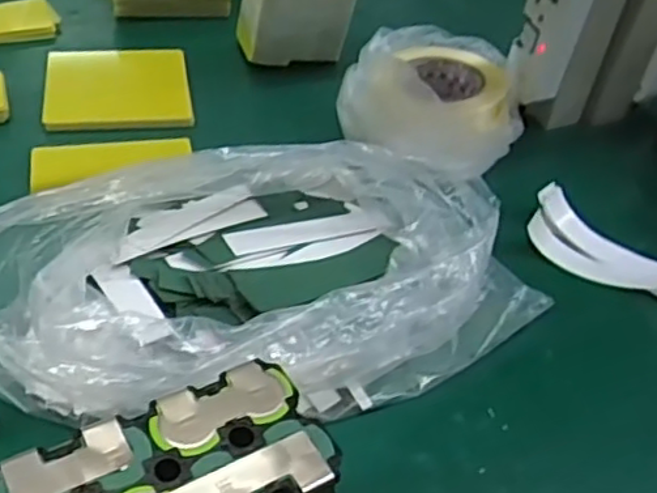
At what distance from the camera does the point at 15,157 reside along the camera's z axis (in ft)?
2.154

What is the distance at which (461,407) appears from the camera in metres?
0.527

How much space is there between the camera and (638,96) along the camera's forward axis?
2.553ft

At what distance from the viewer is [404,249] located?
1.850 ft

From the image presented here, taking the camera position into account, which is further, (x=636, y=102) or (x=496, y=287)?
(x=636, y=102)

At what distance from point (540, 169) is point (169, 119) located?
0.367 meters

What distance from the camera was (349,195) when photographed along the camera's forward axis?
631mm

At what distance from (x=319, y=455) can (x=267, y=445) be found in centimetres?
2.2

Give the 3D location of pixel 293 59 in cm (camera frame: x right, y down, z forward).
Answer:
(-3.9, -20.4, 83.1)

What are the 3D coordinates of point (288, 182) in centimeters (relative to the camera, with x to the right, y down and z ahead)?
(-3.2, -5.1, 60.3)

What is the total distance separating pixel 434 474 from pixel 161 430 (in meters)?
0.223

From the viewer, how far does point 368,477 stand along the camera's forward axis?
481mm

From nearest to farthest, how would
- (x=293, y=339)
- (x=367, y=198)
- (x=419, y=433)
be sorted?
(x=293, y=339), (x=419, y=433), (x=367, y=198)

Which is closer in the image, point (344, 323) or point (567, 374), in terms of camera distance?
point (344, 323)

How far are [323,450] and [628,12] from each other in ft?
1.816

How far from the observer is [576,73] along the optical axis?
73.7 cm

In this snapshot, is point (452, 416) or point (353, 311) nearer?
point (353, 311)

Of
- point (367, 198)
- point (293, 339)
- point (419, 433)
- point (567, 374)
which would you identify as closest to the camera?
point (293, 339)

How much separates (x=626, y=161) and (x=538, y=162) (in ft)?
0.289

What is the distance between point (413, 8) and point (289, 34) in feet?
1.442

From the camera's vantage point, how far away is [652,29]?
2.374 ft

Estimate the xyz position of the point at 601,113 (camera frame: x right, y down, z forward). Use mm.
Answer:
(271, -133, 789)

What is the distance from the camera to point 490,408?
1.743 ft
